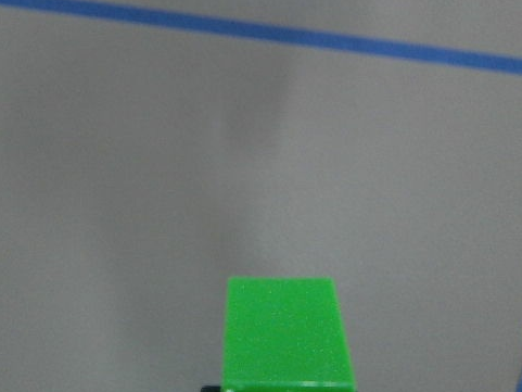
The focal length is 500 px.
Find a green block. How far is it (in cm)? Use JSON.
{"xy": [285, 345], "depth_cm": 13.4}
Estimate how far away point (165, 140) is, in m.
0.321
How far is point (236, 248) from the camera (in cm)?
33.0
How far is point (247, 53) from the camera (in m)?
0.313
